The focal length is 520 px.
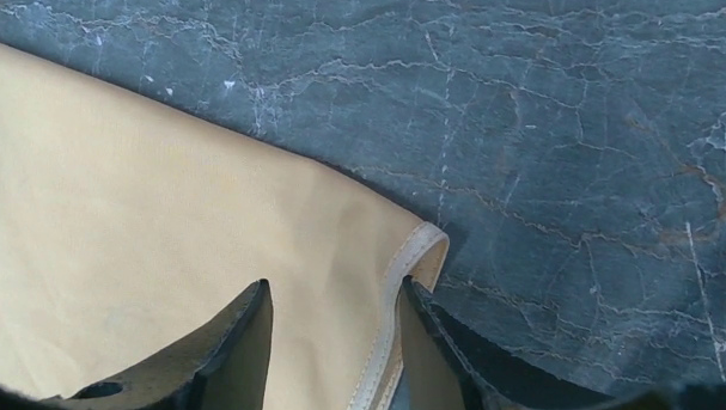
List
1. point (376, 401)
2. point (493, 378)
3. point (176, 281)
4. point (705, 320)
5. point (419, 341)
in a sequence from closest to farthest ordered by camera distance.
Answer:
point (493, 378), point (419, 341), point (705, 320), point (376, 401), point (176, 281)

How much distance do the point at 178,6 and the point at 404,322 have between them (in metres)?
0.15

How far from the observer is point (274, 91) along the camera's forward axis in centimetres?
18.7

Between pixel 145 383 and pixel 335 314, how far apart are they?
0.11 m

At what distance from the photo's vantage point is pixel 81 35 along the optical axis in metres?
0.21

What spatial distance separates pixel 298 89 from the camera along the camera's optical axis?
0.18m

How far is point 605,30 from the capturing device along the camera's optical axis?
0.16 meters

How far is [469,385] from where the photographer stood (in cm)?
7.5

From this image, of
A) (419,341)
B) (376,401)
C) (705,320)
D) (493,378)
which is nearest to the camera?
(493,378)

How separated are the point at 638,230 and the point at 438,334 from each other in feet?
0.28

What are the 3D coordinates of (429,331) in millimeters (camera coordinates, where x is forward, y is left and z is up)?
(102, -13, -25)

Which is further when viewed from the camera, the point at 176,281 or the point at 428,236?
the point at 176,281

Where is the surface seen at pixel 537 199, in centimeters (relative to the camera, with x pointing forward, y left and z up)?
(16.3, -5.4, 0.2)

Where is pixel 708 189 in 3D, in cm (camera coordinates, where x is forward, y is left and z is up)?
(15.0, -9.8, 0.4)

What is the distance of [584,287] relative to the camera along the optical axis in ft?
0.52

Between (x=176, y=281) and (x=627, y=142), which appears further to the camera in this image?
(x=176, y=281)

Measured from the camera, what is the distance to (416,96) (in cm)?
17.3

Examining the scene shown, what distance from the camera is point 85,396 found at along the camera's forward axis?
72 mm

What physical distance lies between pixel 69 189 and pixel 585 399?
21.2 cm

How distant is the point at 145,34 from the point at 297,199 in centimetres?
9.2

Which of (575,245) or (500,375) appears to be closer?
(500,375)

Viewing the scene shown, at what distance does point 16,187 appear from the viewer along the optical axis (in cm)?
22.1

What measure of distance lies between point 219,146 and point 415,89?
7.5 cm
